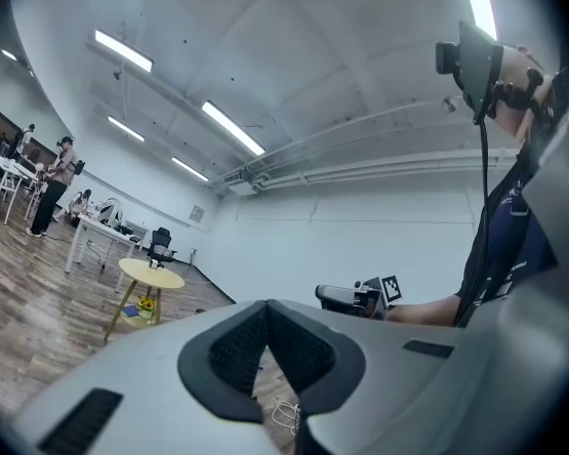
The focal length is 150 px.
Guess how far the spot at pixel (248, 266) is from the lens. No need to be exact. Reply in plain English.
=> 3.6 metres from the camera.
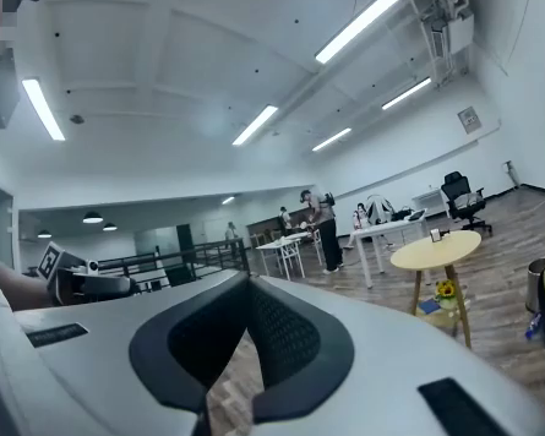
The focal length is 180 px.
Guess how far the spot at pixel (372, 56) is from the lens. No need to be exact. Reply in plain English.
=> 2.6 metres from the camera.
